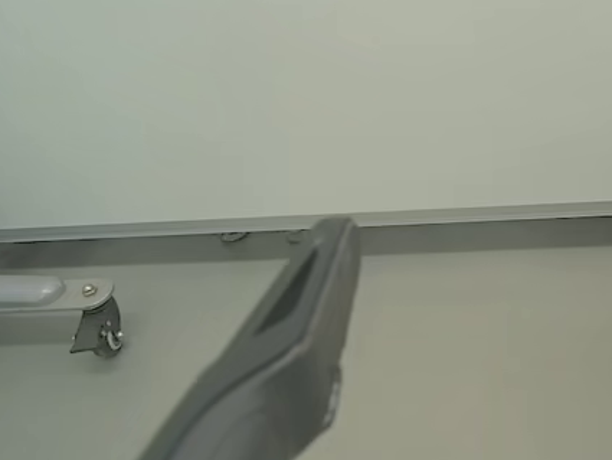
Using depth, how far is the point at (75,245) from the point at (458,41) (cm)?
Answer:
I get 60.6 cm.
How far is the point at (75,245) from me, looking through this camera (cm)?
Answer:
The point at (75,245) sits about 104.0 cm away.
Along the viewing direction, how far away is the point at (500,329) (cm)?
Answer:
74.2 cm or so.
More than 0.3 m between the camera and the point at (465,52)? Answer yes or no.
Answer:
yes
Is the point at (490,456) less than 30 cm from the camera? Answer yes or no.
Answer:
no
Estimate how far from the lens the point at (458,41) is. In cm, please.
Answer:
The depth is 68.8 cm.
